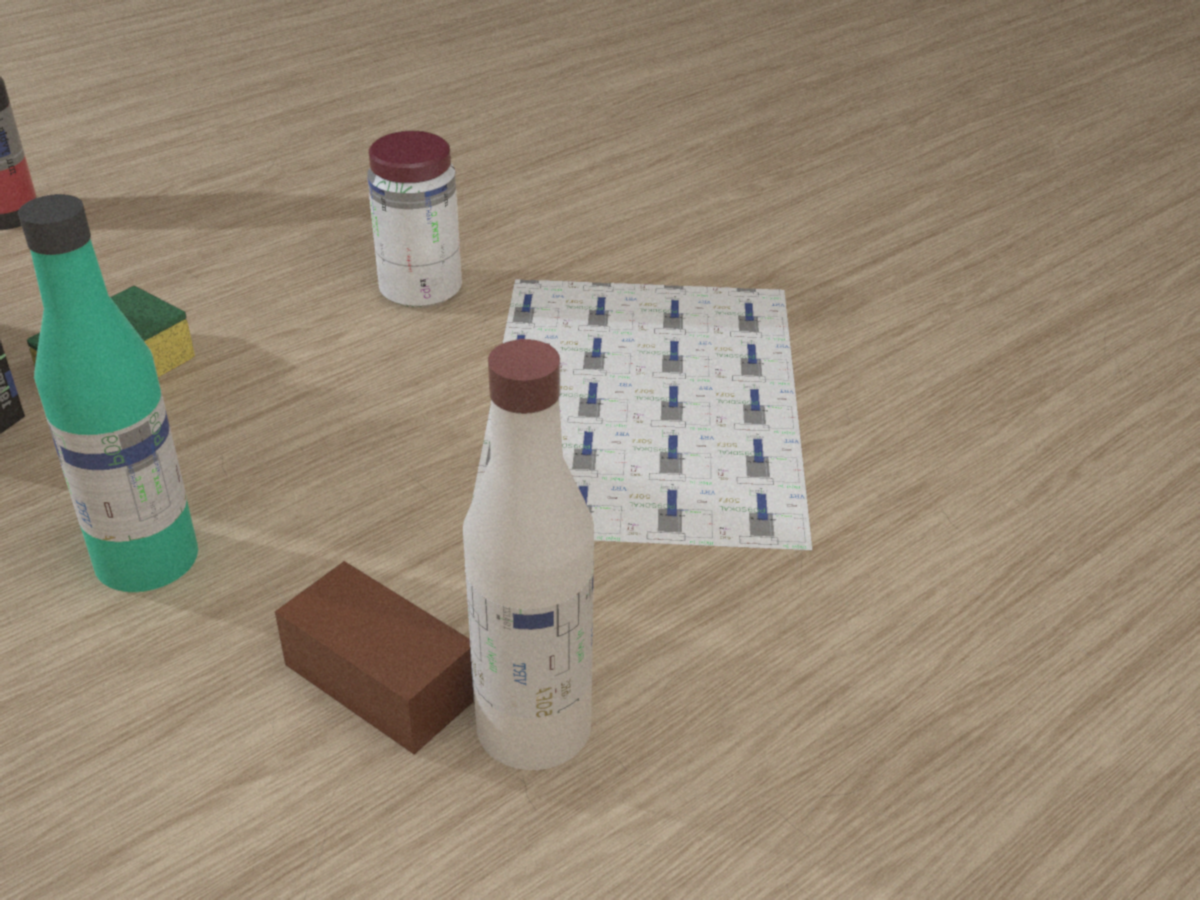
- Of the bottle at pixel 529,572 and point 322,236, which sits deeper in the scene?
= point 322,236
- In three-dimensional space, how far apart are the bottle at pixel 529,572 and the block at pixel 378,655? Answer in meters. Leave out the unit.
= 0.131
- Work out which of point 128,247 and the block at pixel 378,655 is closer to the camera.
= block at pixel 378,655
